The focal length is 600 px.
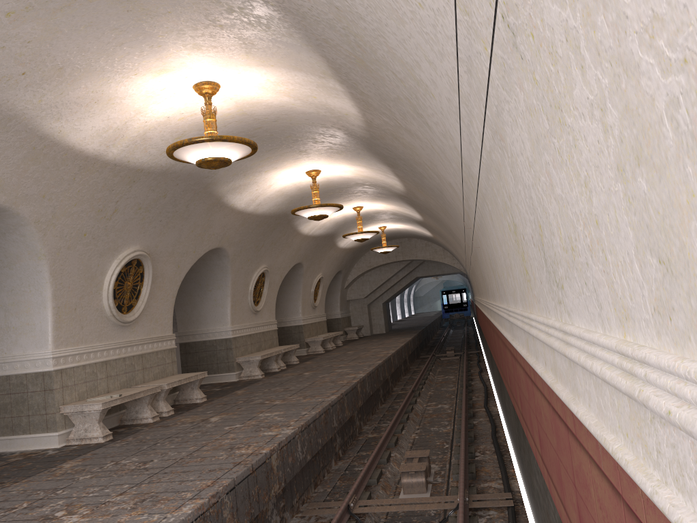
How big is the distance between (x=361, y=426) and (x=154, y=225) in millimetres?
5447

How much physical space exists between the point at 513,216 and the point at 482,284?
6992 millimetres

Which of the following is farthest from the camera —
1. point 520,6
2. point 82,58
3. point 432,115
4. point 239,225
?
point 239,225

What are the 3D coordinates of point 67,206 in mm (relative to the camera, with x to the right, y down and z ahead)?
(-3475, -676, 7452)

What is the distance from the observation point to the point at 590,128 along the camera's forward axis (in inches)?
41.0

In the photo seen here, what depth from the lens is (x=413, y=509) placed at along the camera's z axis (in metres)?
6.65

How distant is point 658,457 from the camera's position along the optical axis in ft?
3.25

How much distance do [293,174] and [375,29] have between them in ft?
26.3

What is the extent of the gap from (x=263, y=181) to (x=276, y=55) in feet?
18.2

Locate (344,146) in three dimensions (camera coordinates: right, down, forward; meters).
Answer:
(-0.07, -1.80, 9.46)

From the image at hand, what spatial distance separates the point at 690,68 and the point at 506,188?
1943 mm

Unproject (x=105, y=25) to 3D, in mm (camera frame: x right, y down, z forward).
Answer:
(-2097, -2038, 5216)

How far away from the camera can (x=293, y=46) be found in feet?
17.6

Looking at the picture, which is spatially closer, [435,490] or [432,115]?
[432,115]

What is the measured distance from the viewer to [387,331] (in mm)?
28745

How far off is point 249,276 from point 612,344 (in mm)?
13658

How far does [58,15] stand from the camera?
4914 millimetres

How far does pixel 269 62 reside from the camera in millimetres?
6062

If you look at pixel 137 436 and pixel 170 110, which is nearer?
pixel 170 110

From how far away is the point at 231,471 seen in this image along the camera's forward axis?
17.9 feet

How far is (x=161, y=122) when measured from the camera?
742 centimetres

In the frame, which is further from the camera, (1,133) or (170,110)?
(170,110)

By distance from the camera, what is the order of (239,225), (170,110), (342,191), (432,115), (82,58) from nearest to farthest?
(432,115)
(82,58)
(170,110)
(239,225)
(342,191)
